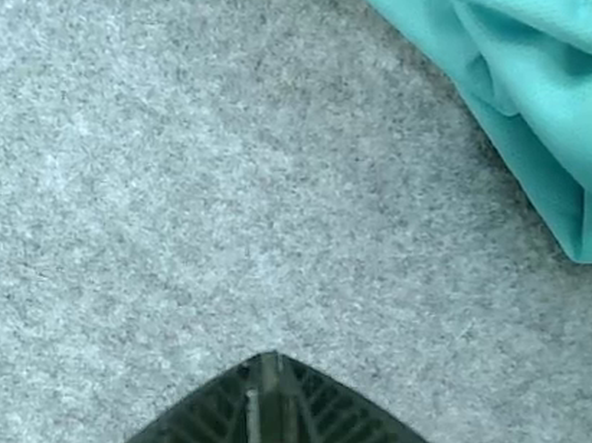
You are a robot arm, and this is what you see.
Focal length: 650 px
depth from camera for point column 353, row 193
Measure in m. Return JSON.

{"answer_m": 0.211}

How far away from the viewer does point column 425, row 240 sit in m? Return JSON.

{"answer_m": 0.212}

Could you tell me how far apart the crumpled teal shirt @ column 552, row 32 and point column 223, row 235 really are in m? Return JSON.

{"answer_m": 0.115}

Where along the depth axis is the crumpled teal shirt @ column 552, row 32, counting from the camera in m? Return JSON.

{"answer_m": 0.162}

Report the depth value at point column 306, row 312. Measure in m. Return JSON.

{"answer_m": 0.221}

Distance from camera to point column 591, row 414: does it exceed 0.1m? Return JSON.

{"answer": true}

